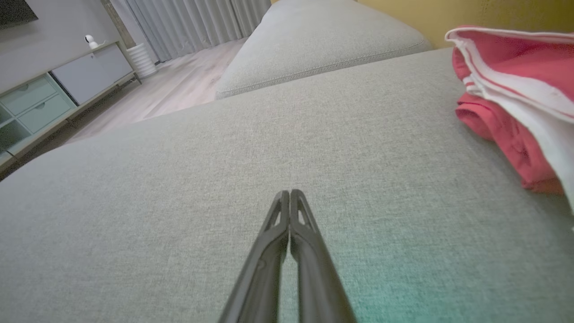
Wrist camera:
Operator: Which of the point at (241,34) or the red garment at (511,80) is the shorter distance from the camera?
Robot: the red garment at (511,80)
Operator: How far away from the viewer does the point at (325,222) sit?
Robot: about 145 mm
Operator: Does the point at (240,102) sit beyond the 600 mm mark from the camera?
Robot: no
